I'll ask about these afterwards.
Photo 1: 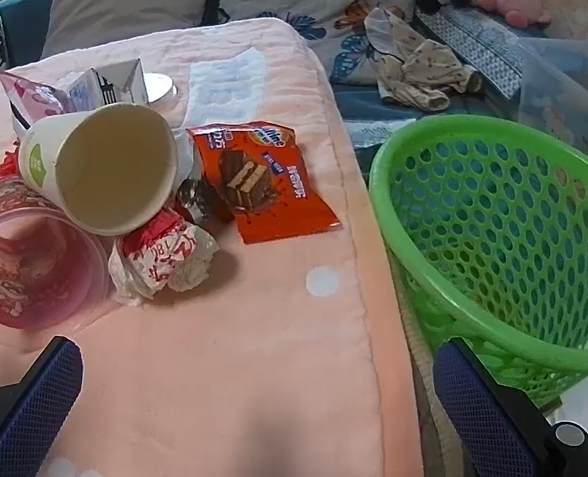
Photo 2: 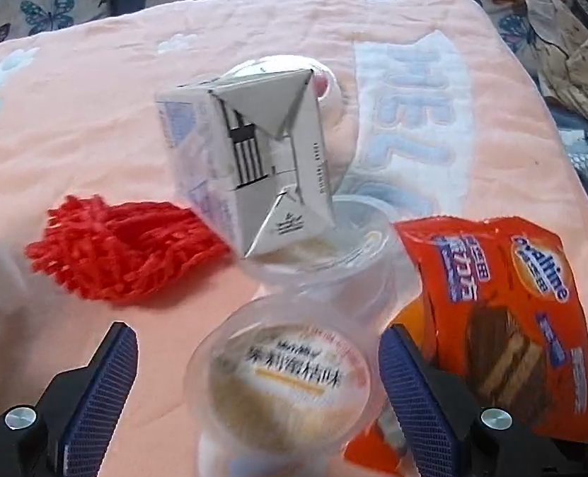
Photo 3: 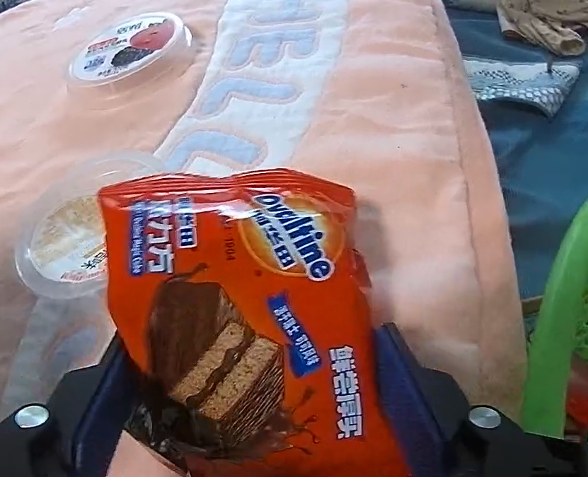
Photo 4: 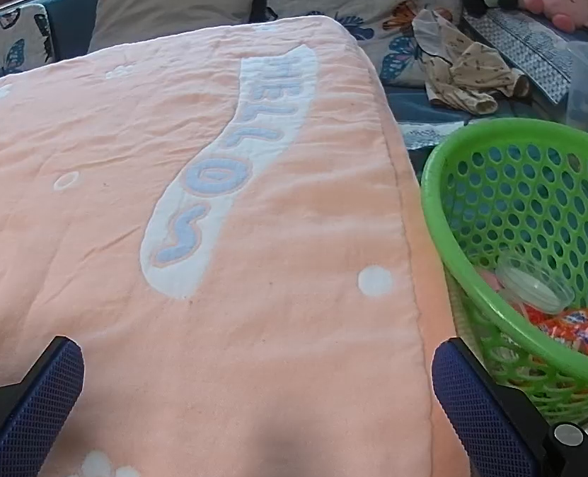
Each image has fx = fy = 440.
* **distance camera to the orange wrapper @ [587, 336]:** 11.1 inches
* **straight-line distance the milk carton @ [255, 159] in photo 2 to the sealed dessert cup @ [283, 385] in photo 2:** 3.1 inches
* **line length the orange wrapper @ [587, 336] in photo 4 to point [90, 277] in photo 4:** 14.7 inches
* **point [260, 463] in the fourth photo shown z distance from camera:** 7.1 inches
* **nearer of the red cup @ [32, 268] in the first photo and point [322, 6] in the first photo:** the red cup @ [32, 268] in the first photo
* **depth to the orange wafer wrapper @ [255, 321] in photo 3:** 4.3 inches
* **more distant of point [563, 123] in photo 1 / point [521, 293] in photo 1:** point [563, 123] in photo 1
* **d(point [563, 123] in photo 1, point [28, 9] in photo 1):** 60.0 inches
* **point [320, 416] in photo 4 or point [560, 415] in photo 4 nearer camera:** point [320, 416] in photo 4
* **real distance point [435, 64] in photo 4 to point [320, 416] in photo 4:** 41.4 inches
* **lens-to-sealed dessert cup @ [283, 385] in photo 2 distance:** 5.7 inches
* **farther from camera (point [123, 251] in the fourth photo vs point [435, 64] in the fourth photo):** point [435, 64] in the fourth photo
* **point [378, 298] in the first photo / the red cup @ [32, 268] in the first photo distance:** 8.8 inches
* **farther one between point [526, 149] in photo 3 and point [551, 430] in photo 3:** point [526, 149] in photo 3
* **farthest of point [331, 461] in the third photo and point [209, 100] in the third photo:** point [209, 100] in the third photo
